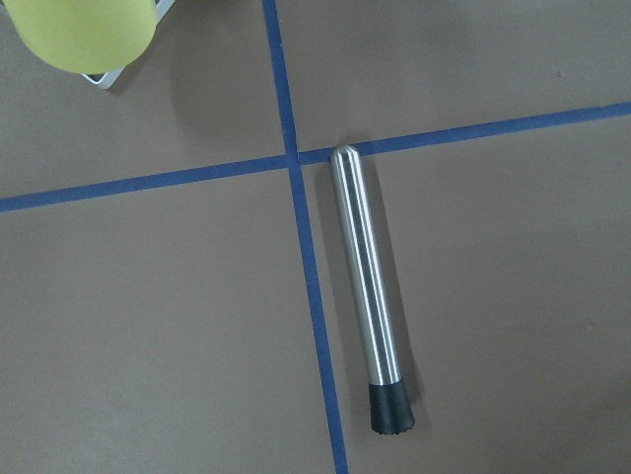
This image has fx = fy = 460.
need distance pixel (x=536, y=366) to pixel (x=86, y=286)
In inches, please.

13.8 in

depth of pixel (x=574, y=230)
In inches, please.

13.8 in

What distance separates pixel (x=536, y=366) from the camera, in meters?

0.354 m

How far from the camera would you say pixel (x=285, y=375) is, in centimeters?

35.3 cm

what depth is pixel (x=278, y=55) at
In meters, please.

0.342 m

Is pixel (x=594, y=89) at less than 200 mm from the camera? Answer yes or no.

No

